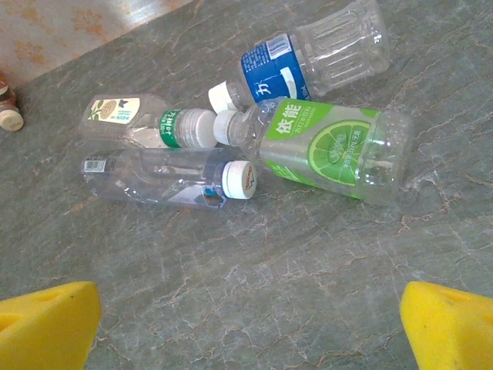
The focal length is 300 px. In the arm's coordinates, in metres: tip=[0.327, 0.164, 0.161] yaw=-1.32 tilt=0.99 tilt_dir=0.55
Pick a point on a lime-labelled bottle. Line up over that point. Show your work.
Lime-labelled bottle: pixel (347, 150)
Going straight down, the gripper lands at: (335, 317)
Offset right in the image ≈ 0.030 m
Offset up in the image ≈ 0.098 m
Image right, in the arm's axes = (cos(yaw), sin(yaw)) = (cos(-1.32), sin(-1.32)) = (0.248, -0.969)
Image up, in the arm's axes = (-sin(yaw), cos(yaw)) = (0.969, 0.248)
Move = offset right × image right + offset up × image up = 0.030 × (0.248, -0.969) + 0.098 × (0.969, 0.248) = (0.102, -0.005) m
New position = tip + move = (0.327, 0.164) + (0.102, -0.005) = (0.429, 0.159) m
Distance to move = √(0.102² + (-0.005)²) = 0.102 m
Already lined up (within 0.02 m)? 0.102 ≥ 0.02, so no
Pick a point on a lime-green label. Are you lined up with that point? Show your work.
Lime-green label: pixel (317, 139)
Going straight down, the gripper lands at: (335, 317)
Offset right in the image ≈ 0.013 m (measured in the arm's xy plane; from this camera angle, the point appears left of the landing spot)
Offset up in the image ≈ 0.111 m
Image right, in the arm's axes = (cos(yaw), sin(yaw)) = (cos(-1.32), sin(-1.32)) = (0.248, -0.969)
Image up, in the arm's axes = (-sin(yaw), cos(yaw)) = (0.969, 0.248)
Move = offset right × image right + offset up × image up = 0.013 × (0.248, -0.969) + 0.111 × (0.969, 0.248) = (0.111, 0.015) m
New position = tip + move = (0.327, 0.164) + (0.111, 0.015) = (0.438, 0.179) m
Distance to move = √(0.111² + 0.015²) = 0.112 m
Lined up (within 0.02 m)? 0.112 ≥ 0.02, so no
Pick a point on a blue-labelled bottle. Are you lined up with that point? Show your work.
Blue-labelled bottle: pixel (303, 63)
Going straight down, the gripper lands at: (335, 317)
Offset right in the image ≈ 0.010 m (measured in the arm's xy plane; from this camera angle, the point appears left of the landing spot)
Offset up in the image ≈ 0.185 m
Image right, in the arm's axes = (cos(yaw), sin(yaw)) = (cos(-1.32), sin(-1.32)) = (0.248, -0.969)
Image up, in the arm's axes = (-sin(yaw), cos(yaw)) = (0.969, 0.248)
Move = offset right × image right + offset up × image up = 0.010 × (0.248, -0.969) + 0.185 × (0.969, 0.248) = (0.182, 0.036) m
New position = tip + move = (0.327, 0.164) + (0.182, 0.036) = (0.509, 0.200) m
Distance to move = √(0.182² + 0.036²) = 0.186 m
Lined up (within 0.02 m)? 0.186 ≥ 0.02, so no
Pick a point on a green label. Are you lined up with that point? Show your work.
Green label: pixel (168, 119)
Going straight down, the gripper lands at: (335, 317)
Offset right in the image ≈ -0.127 m
Offset up in the image ≈ 0.177 m
Image right, in the arm's axes = (cos(yaw), sin(yaw)) = (cos(-1.32), sin(-1.32)) = (0.248, -0.969)
Image up, in the arm's axes = (-sin(yaw), cos(yaw)) = (0.969, 0.248)
Move = offset right × image right + offset up × image up = -0.127 × (0.248, -0.969) + 0.177 × (0.969, 0.248) = (0.140, 0.167) m
New position = tip + move = (0.327, 0.164) + (0.140, 0.167) = (0.467, 0.331) m
Distance to move = √(0.140² + 0.167²) = 0.218 m
Lined up (within 0.02 m)? 0.218 ≥ 0.02, so no
